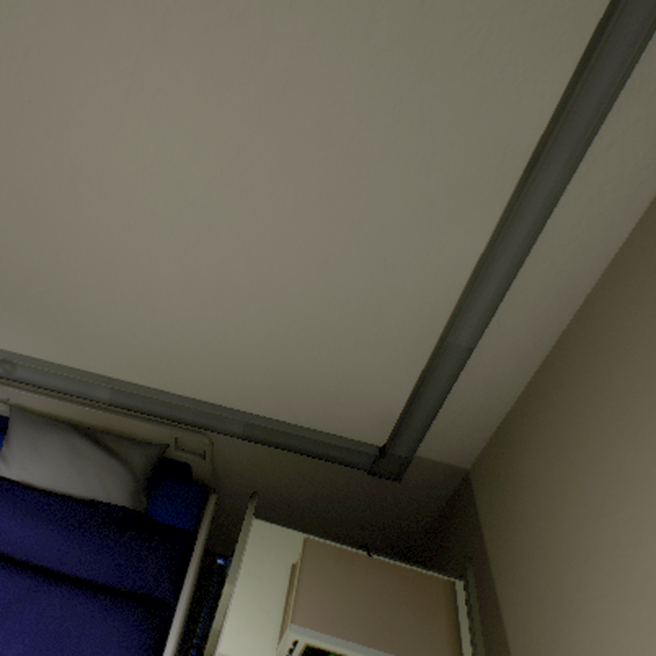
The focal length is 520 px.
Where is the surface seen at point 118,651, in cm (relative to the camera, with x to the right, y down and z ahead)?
(-61, 95, 136)

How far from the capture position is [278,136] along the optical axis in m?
1.41

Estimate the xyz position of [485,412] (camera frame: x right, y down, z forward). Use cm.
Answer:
(52, 30, 184)

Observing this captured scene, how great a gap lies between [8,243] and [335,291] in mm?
1035

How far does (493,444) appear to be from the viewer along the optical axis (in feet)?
6.08

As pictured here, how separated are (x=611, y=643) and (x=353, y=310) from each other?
1.04 meters

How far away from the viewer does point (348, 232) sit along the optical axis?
1.53m

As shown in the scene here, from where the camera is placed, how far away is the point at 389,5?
50.3 inches

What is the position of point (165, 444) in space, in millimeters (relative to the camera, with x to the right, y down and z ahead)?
(-628, 452, 1910)

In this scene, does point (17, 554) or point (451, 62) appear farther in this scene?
point (17, 554)

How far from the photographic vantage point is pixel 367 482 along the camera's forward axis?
2.04 metres

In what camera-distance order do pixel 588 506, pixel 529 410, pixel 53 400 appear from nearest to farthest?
pixel 588 506 < pixel 529 410 < pixel 53 400

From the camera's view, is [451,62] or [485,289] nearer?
[451,62]

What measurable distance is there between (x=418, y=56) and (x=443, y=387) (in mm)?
925

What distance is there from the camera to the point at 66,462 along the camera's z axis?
1.70 meters

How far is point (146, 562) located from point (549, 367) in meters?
1.40

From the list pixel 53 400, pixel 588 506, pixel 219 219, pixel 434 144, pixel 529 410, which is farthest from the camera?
pixel 53 400

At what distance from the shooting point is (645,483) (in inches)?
45.8

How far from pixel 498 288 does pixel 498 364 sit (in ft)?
0.99

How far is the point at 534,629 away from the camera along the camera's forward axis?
4.36 feet

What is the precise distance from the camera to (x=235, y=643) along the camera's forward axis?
98cm

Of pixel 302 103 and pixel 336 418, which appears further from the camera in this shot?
pixel 336 418

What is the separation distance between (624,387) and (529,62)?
78cm
